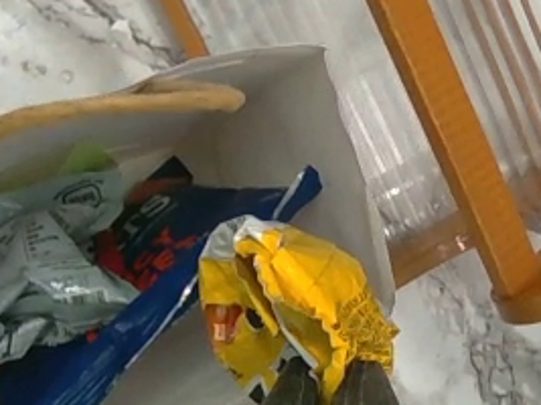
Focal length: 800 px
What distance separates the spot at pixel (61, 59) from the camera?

41.1 cm

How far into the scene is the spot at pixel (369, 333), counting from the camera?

14.8 cm

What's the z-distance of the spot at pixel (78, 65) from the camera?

41.2 cm

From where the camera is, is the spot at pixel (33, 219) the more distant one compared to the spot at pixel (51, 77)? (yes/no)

no

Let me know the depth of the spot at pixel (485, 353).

47.3 cm

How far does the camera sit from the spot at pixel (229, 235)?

14.5 cm

